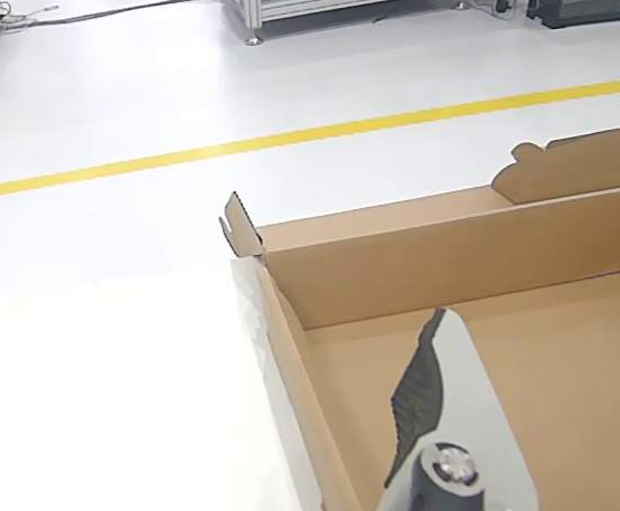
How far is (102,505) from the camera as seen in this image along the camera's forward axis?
29.5cm

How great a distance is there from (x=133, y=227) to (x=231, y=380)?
1.455 meters

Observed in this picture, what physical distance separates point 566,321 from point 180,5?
3.699 m

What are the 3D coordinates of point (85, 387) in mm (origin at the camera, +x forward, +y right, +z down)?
(362, -159, 96)

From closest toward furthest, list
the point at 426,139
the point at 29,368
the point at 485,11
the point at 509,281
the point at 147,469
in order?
the point at 147,469
the point at 29,368
the point at 509,281
the point at 426,139
the point at 485,11

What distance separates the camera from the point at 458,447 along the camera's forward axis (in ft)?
0.296

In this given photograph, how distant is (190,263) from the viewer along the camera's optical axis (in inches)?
62.72

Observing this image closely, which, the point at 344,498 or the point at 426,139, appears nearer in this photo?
the point at 344,498

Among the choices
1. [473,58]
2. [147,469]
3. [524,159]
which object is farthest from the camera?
[473,58]

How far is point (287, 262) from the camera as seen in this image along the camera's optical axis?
39.6cm

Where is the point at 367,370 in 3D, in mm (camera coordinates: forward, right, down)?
(385, 38, 79)

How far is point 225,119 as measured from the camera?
2297mm

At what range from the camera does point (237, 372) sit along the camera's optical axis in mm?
385

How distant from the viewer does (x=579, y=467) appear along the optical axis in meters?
0.333

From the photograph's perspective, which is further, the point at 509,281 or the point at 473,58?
the point at 473,58

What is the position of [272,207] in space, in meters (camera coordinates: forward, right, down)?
(1.804, -0.121, -0.157)

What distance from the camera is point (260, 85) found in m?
2.534

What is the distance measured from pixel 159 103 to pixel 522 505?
257.6 cm

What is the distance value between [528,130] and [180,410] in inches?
80.35

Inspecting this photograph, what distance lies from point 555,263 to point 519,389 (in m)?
0.120

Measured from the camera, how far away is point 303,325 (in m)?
0.412

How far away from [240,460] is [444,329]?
0.249 meters
